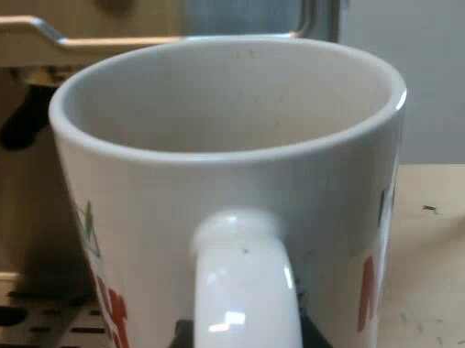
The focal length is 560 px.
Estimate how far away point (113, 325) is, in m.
0.150
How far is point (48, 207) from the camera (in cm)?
35.2
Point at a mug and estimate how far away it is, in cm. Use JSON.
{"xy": [228, 162], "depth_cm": 11.1}
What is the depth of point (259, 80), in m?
0.175
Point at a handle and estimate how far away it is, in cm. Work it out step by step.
Location: (247, 331)
Edge pixels: (194, 325), (299, 324)
Size in pixels = sqrt((299 - 194)**2 + (325 - 324)**2) = 105 px
True size ~ 1.7 cm
Distance from the camera = focal length * true size / size in pixels = 560 * 1.7 / 105 = 9.1 cm
